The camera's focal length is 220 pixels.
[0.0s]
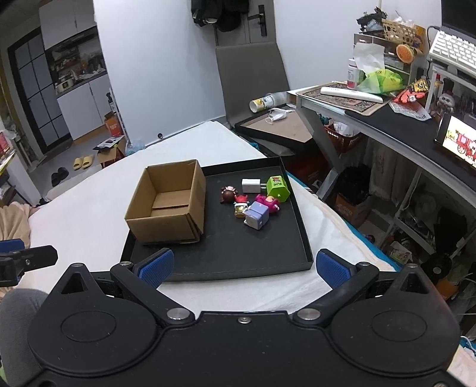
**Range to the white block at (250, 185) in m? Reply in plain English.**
Roughly 0.565 m.

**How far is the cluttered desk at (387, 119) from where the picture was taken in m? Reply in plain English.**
About 0.382 m from the camera.

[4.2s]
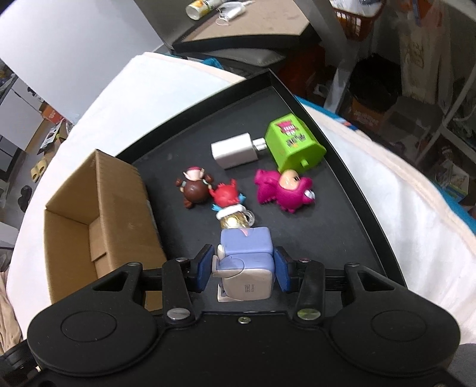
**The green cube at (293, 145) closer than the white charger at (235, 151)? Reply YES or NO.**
YES

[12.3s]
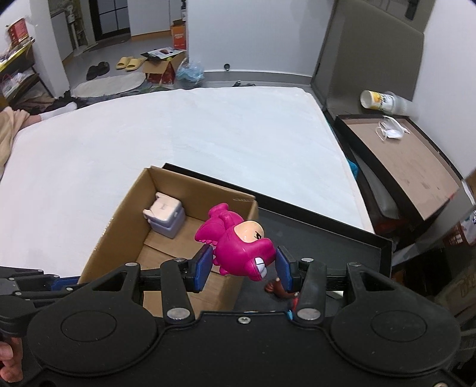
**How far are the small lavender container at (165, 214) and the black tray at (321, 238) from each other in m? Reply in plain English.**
Roughly 0.238 m in a straight line.

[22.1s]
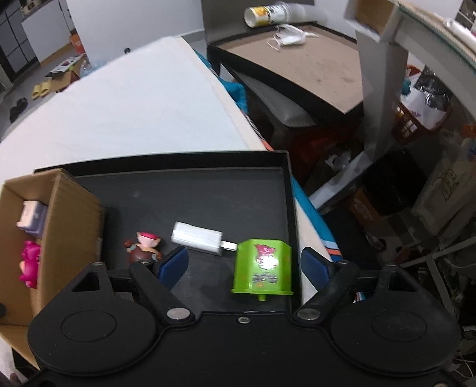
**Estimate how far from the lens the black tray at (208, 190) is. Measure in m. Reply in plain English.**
It's roughly 0.260 m from the lens.

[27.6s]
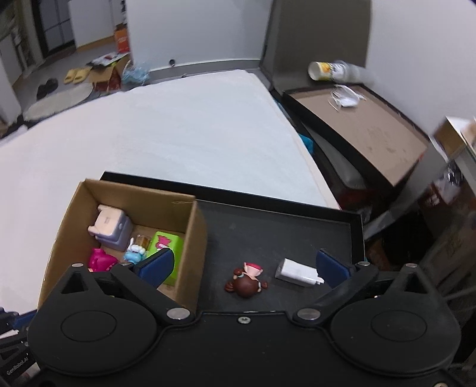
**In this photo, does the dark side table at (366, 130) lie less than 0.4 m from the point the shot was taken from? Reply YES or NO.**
NO

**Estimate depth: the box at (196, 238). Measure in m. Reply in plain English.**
0.221 m, roughly.

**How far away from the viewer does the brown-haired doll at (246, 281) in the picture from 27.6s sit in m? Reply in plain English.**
Somewhere near 0.248 m.

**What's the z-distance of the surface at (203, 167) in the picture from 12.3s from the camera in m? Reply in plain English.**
Roughly 0.399 m from the viewpoint.

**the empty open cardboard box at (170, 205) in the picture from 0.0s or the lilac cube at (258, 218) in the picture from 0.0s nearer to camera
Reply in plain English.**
The lilac cube, it seems.

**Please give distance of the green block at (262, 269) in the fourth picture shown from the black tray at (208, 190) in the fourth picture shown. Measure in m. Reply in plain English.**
Straight line: 0.119 m.

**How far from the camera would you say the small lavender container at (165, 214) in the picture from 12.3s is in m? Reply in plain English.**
0.281 m, roughly.

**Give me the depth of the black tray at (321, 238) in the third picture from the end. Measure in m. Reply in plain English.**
Estimated at 0.336 m.

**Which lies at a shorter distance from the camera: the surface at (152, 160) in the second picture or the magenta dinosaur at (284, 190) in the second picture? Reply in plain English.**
The closer one is the magenta dinosaur at (284, 190) in the second picture.

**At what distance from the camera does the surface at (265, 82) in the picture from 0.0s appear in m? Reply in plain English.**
1.048 m.

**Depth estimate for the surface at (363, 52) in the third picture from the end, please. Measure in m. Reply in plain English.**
Approximately 0.517 m.

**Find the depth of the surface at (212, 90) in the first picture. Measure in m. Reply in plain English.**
Roughly 1.787 m.

